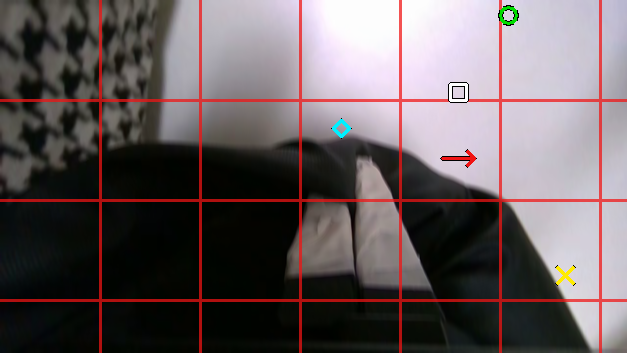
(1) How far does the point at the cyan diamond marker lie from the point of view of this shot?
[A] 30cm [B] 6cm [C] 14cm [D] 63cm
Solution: [A]
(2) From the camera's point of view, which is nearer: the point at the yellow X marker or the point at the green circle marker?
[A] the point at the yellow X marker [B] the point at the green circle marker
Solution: [B]
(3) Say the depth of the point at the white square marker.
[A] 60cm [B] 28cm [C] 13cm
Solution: [B]
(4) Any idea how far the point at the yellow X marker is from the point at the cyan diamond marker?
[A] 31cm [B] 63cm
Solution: [A]
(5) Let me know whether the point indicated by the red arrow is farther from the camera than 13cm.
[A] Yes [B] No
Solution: [A]
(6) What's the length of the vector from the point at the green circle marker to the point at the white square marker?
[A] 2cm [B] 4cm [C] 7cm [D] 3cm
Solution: [C]
